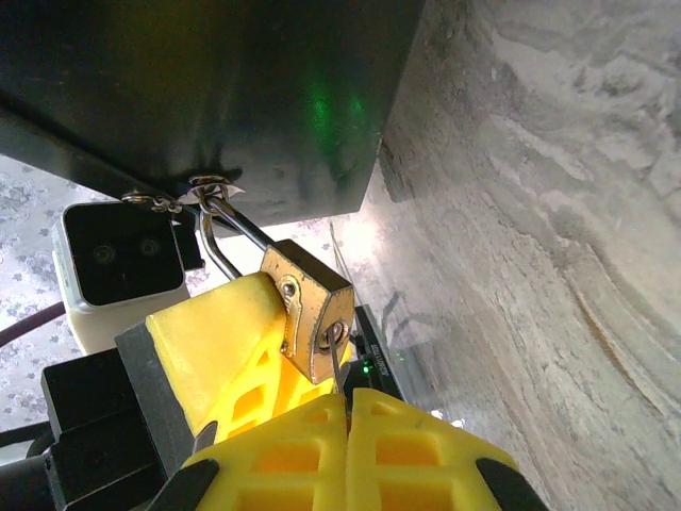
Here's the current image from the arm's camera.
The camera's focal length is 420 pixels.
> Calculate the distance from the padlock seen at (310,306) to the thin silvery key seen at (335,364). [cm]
About 1.8 cm.
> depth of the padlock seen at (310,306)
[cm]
About 10.3 cm.
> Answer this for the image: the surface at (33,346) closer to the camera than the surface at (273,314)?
No.
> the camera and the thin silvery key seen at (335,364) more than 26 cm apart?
No.
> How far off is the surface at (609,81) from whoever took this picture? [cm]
About 6.0 cm.
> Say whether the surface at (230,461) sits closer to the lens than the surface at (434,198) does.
Yes.
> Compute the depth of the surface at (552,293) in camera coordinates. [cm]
About 8.7 cm.
